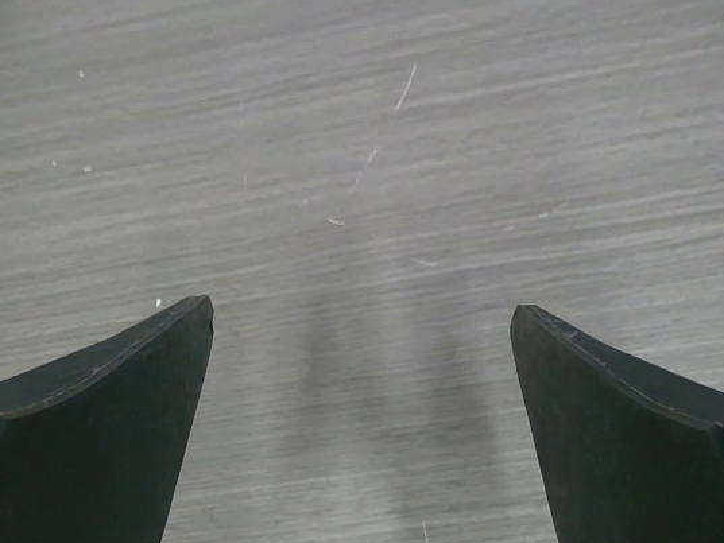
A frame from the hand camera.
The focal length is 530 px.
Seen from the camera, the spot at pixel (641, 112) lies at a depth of 252 millimetres.
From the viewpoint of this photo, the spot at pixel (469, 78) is 270 millimetres away.
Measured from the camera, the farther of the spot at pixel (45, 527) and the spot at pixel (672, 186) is the spot at pixel (672, 186).
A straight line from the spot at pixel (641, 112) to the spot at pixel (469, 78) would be 85 millimetres long.
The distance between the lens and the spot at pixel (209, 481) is 235 millimetres.
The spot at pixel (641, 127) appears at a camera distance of 250 millimetres.
